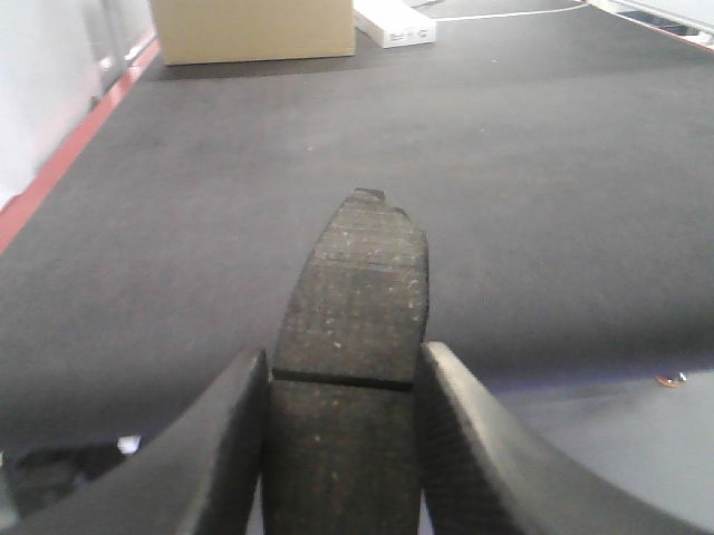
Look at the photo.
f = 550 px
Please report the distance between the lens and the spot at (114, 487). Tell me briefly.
Roughly 6.7 centimetres.

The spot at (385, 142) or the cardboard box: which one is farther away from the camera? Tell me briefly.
That's the cardboard box.

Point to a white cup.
No white cup in view, so I can't say.

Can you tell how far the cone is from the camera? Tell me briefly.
No cone in view, so I can't say.

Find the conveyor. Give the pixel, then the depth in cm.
(536, 168), 73.9 centimetres

